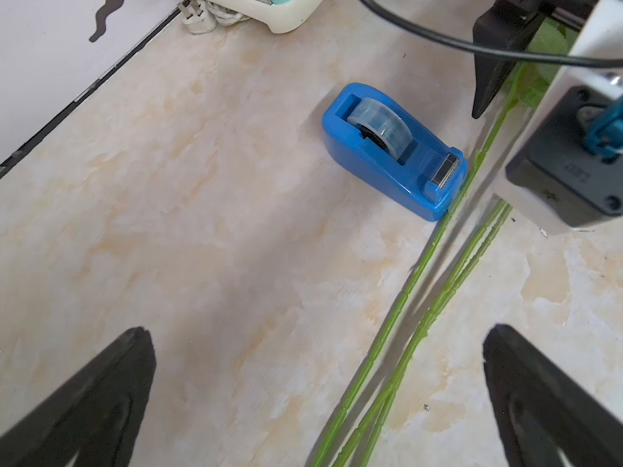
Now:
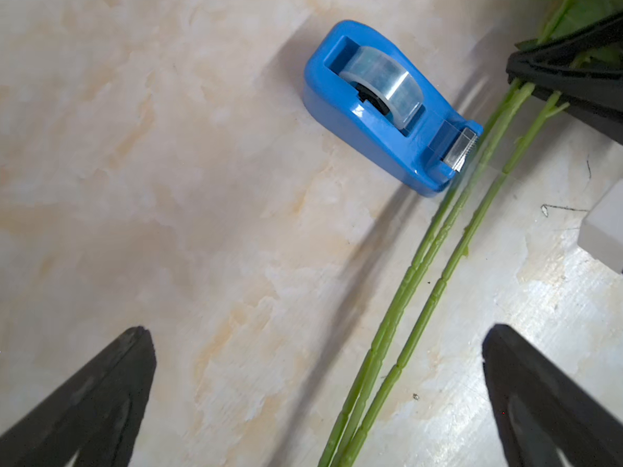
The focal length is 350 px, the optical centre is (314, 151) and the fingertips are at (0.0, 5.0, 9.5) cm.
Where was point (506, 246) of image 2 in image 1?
[508, 264]
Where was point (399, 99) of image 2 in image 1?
[388, 132]
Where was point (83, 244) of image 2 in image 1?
[160, 262]
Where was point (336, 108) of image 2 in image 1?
[347, 147]
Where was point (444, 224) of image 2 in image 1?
[446, 244]
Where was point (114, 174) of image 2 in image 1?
[187, 209]
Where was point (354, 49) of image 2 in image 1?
[358, 101]
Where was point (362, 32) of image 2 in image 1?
[364, 89]
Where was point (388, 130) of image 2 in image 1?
[387, 161]
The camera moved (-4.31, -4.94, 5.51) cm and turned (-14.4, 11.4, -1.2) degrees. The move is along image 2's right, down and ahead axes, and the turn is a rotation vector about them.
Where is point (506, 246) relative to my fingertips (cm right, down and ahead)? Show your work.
Match in image 1: (508, 264)
Lens distortion: small
Without the rotation = (508, 264) rotated by (14.4, -11.4, 1.2) degrees = (417, 170)
Parallax in x = 417 − 506 = -89 px
Pixels from centre = 417 − 314 = 103 px
Depth = (focal length × move right − pixels from centre × move ahead) ÷ parallax = (350 × (-4.31) − 103 × 5.51) ÷ (-89) = (-1508.5 − 567.53) ÷ (-89) = -2076.03 ÷ (-89) = 23.3 cm
Right of the camera ≈ 12.8 cm
Down from the camera ≈ 5.9 cm
From the fingertips = (right, down, depth) − fingertips = (12.8, 5.9, 23.3) − (0.0, 5.0, 9.5) = (12.8, 0.9, 13.8) cm
Between the fingers? no
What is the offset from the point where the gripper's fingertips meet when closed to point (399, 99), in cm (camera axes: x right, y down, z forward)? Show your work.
Match in image 1: (388, 132)
Lens distortion: small
Without the rotation = (388, 132) rotated by (14.4, -11.4, 1.2) degrees = (320, 43)
Parallax in x = 320 − 399 = -79 px
Pixels from centre = 320 − 314 = 6 px
Depth = (focal length × move right − pixels from centre × move ahead) ÷ parallax = (350 × (-4.31) − 6 × 5.51) ÷ (-79) = (-1508.5 − 33.06) ÷ (-79) = -1541.56 ÷ (-79) = 19.5 cm
Right of the camera ≈ 4.7 cm
Down from the camera ≈ -2.7 cm
From the fingertips = (right, down, depth) − fingertips = (4.7, -2.7, 19.5) − (0.0, 5.0, 9.5) = (4.7, -7.7, 10.0) cm
Between the fingers? no
